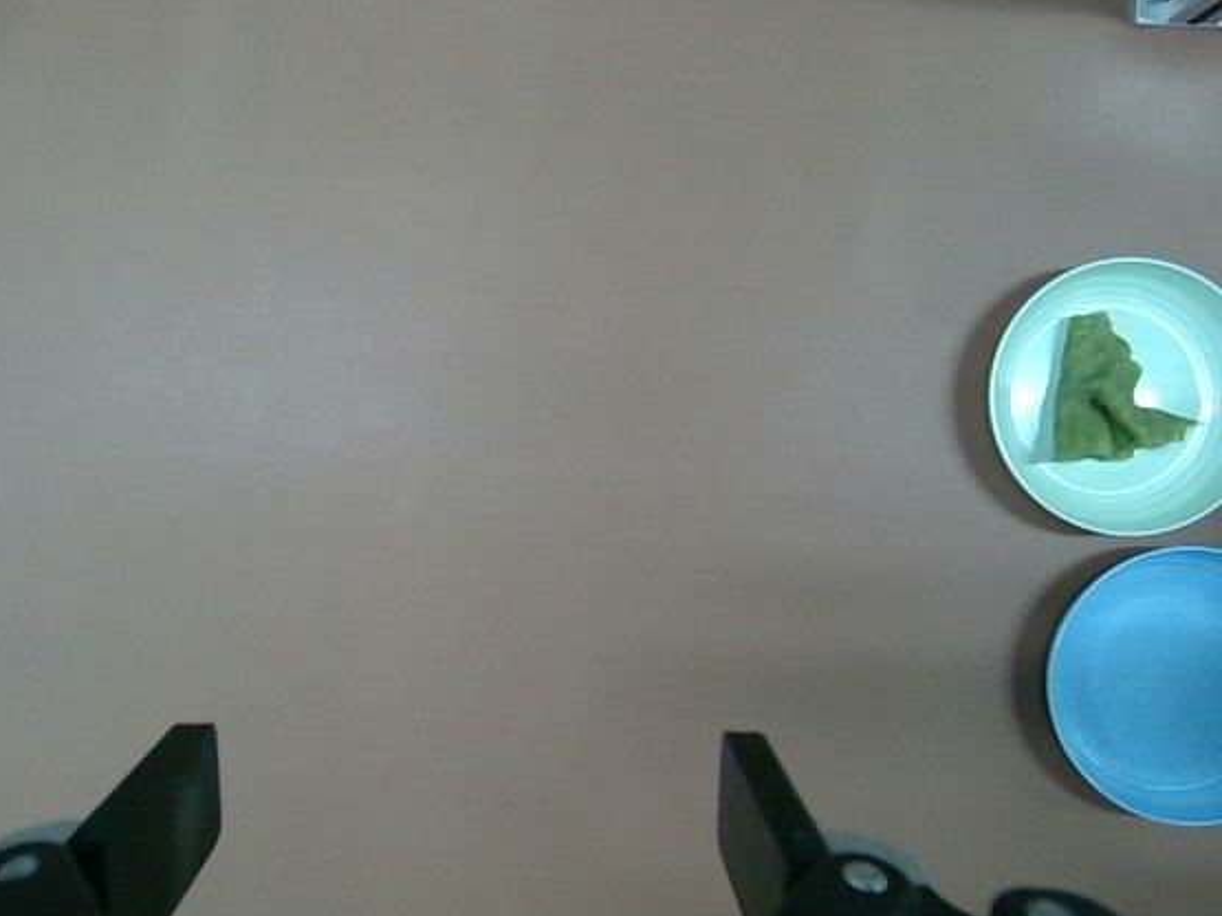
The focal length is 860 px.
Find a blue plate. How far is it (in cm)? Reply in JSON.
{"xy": [1137, 655], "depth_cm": 62.0}
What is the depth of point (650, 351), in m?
0.63
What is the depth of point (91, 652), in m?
0.64
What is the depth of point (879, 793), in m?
0.62
